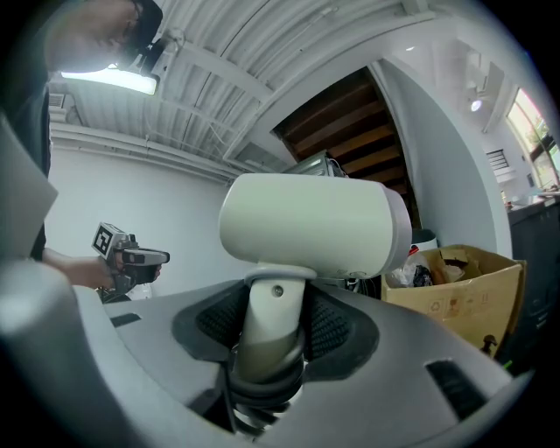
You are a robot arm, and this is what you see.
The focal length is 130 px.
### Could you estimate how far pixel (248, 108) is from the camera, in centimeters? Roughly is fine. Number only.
131

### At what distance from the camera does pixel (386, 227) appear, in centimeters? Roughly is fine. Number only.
6

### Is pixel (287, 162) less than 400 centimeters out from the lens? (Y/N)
Y

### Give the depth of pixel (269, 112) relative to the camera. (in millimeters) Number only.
1183

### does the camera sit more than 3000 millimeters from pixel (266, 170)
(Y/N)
N

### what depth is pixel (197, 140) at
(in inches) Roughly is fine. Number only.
66

